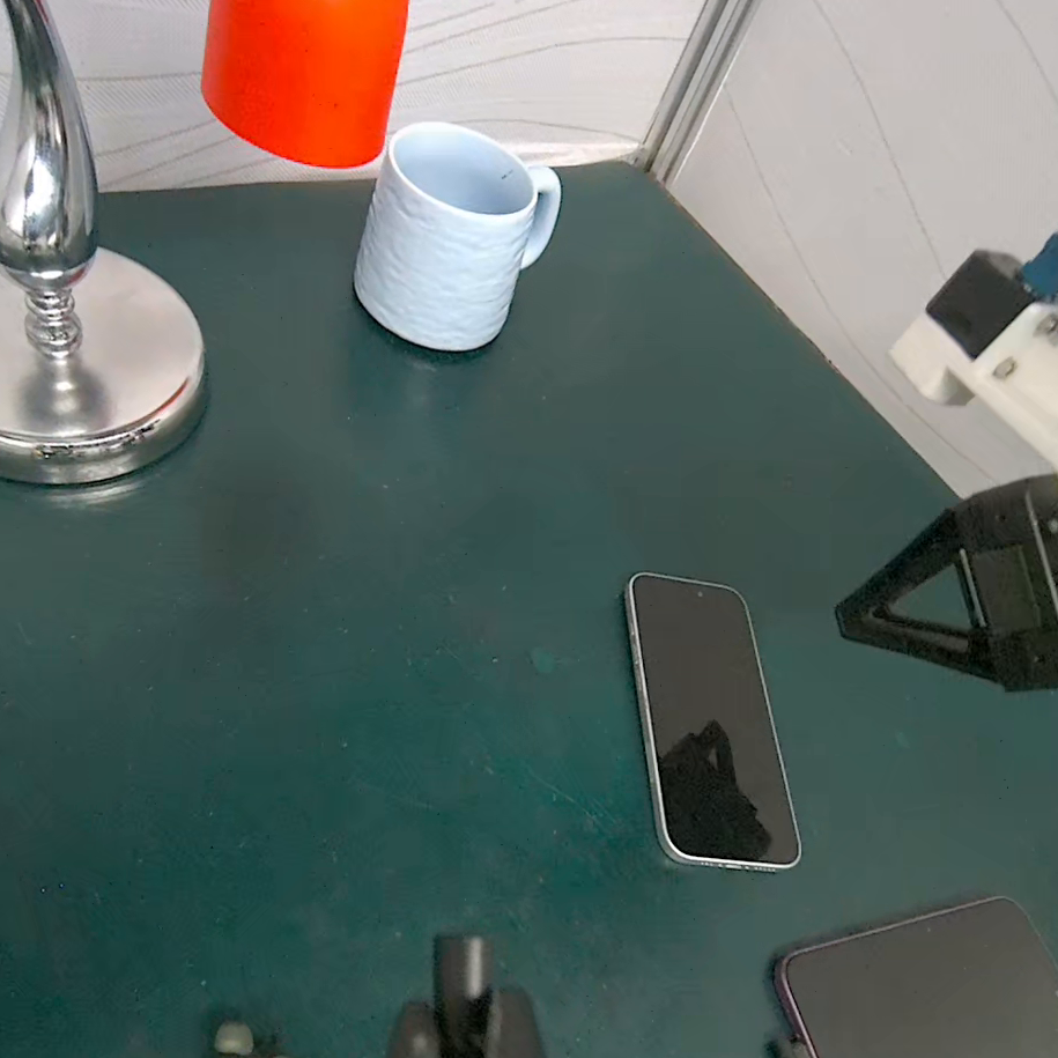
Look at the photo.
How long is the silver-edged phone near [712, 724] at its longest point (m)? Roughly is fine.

0.15 meters.

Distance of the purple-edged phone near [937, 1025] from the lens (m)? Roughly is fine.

0.34 meters.

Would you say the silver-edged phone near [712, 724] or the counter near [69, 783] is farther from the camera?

The silver-edged phone.

